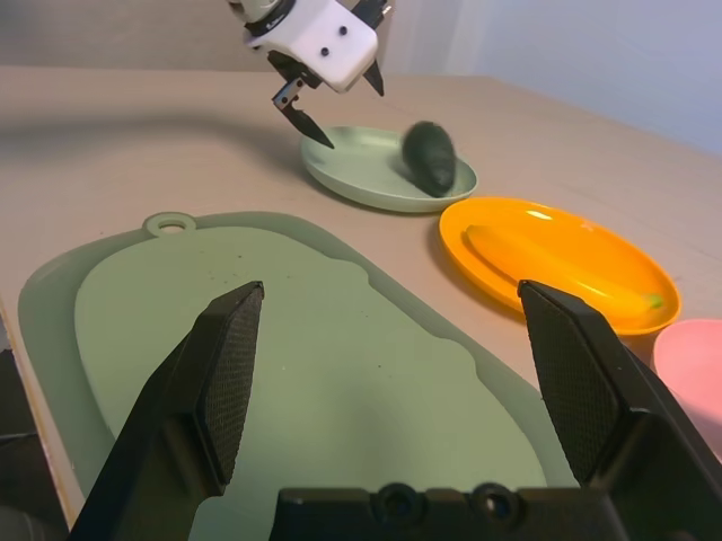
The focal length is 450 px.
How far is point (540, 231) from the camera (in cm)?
39.2
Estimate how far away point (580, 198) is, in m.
0.47
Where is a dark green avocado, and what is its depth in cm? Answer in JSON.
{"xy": [429, 156], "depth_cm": 40.5}
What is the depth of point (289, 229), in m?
0.34
